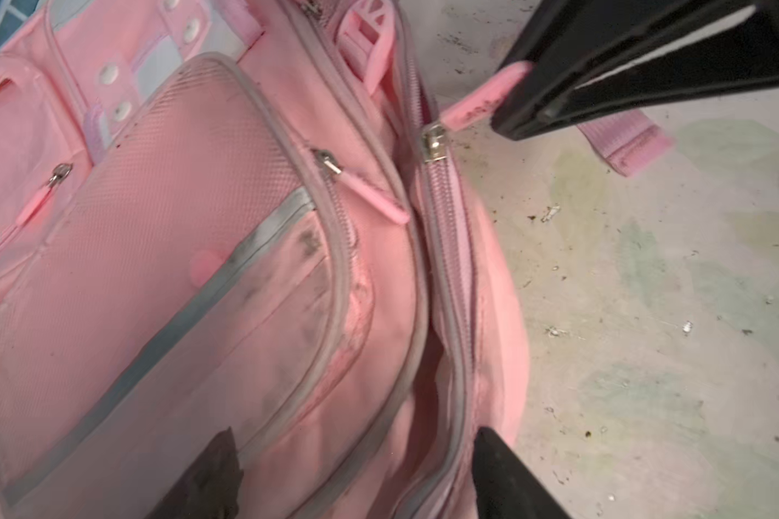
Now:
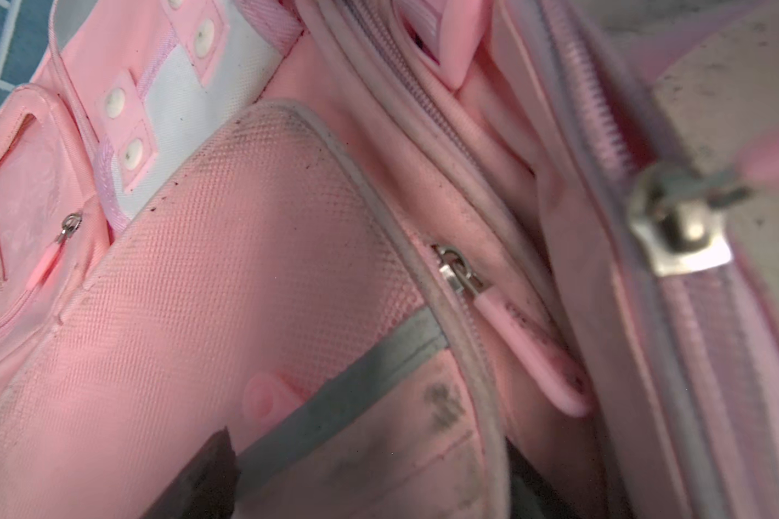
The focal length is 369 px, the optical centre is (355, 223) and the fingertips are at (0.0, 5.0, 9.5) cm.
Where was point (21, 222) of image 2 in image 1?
out of view
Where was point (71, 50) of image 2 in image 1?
[64, 32]
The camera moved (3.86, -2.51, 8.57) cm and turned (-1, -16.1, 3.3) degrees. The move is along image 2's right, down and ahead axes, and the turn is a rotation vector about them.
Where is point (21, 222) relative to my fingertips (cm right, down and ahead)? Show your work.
Same point in image 1: out of view, so can't triangulate
Depth ≈ 21.4 cm
Right of the camera = (x - centre x) * depth / focal length = (21 - 355) * 21.4 / 369 = -19.4 cm
Down from the camera = (y - centre y) * depth / focal length = (222 - 223) * 21.4 / 369 = -0.1 cm
From the fingertips = (right, down, depth) - fingertips = (-19.4, -0.1, 21.4) - (0.0, 5.0, 9.5) = (-19.4, -5.1, 11.9) cm
Between the fingers? no
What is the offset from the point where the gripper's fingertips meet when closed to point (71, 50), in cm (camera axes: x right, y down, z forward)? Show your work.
Same point in image 1: (64, 32)
Lens distortion: small
With the camera's turn undone = (64, 32) rotated by (1, 16.1, -3.3) degrees = (195, 66)
Shift in x = 195 - 71 = 124 px
Pixels from centre = 195 - 355 = -160 px
Depth = (focal length * move right - pixels from centre * move ahead) / shift = (369 * 3.86 - (-160) * 8.57) / 124 = (1424.34 - (-1371.2)) / 124 = 2795.54 / 124 = 22.5 cm
Right of the camera ≈ -17.3 cm
Down from the camera ≈ -9.9 cm
From the fingertips = (right, down, depth) - fingertips = (-17.3, -9.9, 22.5) - (0.0, 5.0, 9.5) = (-17.3, -14.9, 13.0) cm
Between the fingers? no
